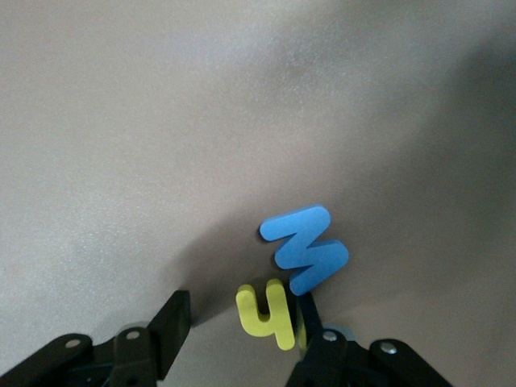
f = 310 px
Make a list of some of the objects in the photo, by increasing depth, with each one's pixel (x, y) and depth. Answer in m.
- blue foam letter: [316, 261], 0.143 m
- yellow foam letter: [278, 322], 0.145 m

